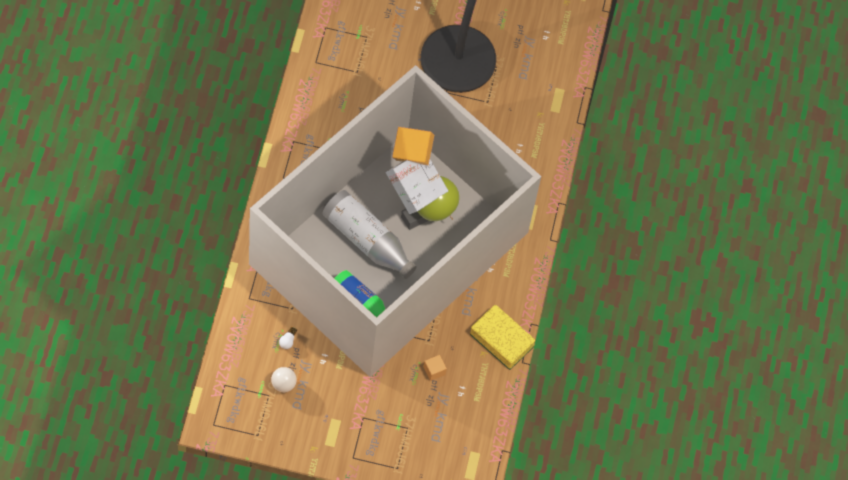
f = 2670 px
The distance from the camera to the bottle at (368, 233) comes out to 4.65 m.
The scene depth at the block at (435, 367) is 4.59 m.
In this image, the depth of the ball at (283, 379) is roughly 4.54 m.
